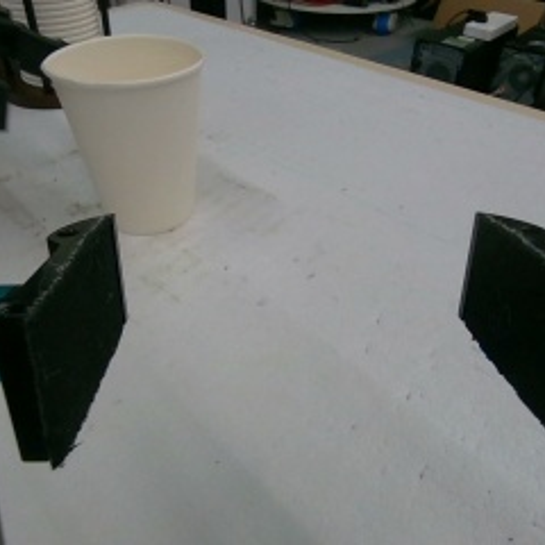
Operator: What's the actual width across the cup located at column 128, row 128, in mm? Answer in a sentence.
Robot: The real width of the cup located at column 128, row 128 is roughly 65 mm.
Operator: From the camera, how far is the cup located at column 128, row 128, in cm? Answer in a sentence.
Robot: From the viewpoint of this photo, the cup located at column 128, row 128 is 23.2 cm away.
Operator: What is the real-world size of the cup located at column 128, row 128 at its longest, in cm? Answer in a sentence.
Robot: The true length of the cup located at column 128, row 128, not its pixel size, is 10.5 cm.
